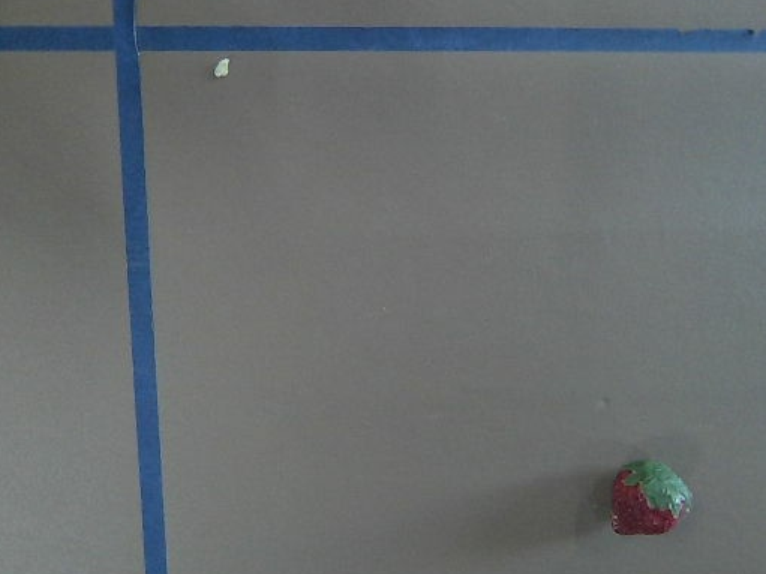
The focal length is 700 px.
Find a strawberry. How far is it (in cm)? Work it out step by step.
Location: (651, 495)
Endpoints: (613, 497), (691, 497)
Size in the image = 691 - 613 = 78 px
True size ≈ 3.2 cm
Distance from the camera = focal length * true size / size in the image = 700 * 3.2 / 78 = 28.7 cm
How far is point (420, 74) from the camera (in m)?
0.29
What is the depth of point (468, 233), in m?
0.30
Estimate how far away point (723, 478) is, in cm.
32.7
